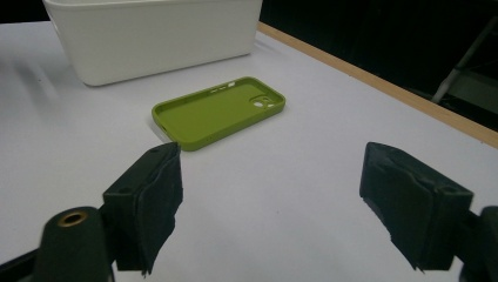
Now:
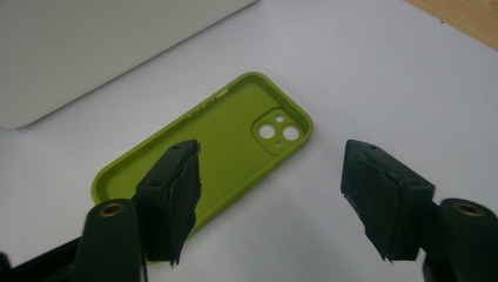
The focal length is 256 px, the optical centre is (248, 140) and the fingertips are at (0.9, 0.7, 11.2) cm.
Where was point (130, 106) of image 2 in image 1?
[171, 85]
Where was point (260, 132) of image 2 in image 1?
[254, 104]
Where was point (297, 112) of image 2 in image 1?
[277, 95]
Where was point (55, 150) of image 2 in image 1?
[119, 100]
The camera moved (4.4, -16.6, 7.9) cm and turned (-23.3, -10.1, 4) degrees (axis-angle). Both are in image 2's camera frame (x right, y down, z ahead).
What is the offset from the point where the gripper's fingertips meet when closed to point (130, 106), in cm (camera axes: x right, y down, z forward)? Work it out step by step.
In image 1: (171, 85)
Lens distortion: small
With the camera's turn undone = (171, 85) rotated by (23.3, 10.1, -4) degrees = (201, -31)
Disparity in y = -31 - 106 = -137 px
Pixels from centre = -31 - 140 = -171 px
Depth = (focal length * move down - pixels from centre * move ahead) / disparity = (256 * (-16.6) - (-171) * 7.9) / (-137) = (-4249.6 - (-1350.9)) / (-137) = -2898.7 / (-137) = 21.2 cm
Right of the camera = (x - centre x) * depth / focal length = (130 - 248) * 21.2 / 256 = -9.8 cm
Down from the camera = (y - centre y) * depth / focal length = (106 - 140) * 21.2 / 256 = -2.8 cm
From the fingertips = (right, down, depth) - fingertips = (-9.8, -2.8, 21.2) - (0.9, 0.7, 11.2) = (-10.7, -3.5, 10.0) cm
Would the fingertips close on that exact spot? no
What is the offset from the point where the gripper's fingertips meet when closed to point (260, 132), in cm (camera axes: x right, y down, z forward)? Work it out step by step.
In image 1: (254, 104)
Lens distortion: small
With the camera's turn undone = (254, 104) rotated by (23.3, 10.1, -4) degrees = (298, -20)
Disparity in y = -20 - 132 = -152 px
Pixels from centre = -20 - 140 = -160 px
Depth = (focal length * move down - pixels from centre * move ahead) / disparity = (256 * (-16.6) - (-160) * 7.9) / (-152) = (-4249.6 - (-1264)) / (-152) = -2985.6 / (-152) = 19.6 cm
Right of the camera = (x - centre x) * depth / focal length = (260 - 248) * 19.6 / 256 = 0.9 cm
Down from the camera = (y - centre y) * depth / focal length = (132 - 140) * 19.6 / 256 = -0.6 cm
From the fingertips = (right, down, depth) - fingertips = (0.9, -0.6, 19.6) - (0.9, 0.7, 11.2) = (0.0, -1.3, 8.4) cm
Would the fingertips close on that exact spot? no
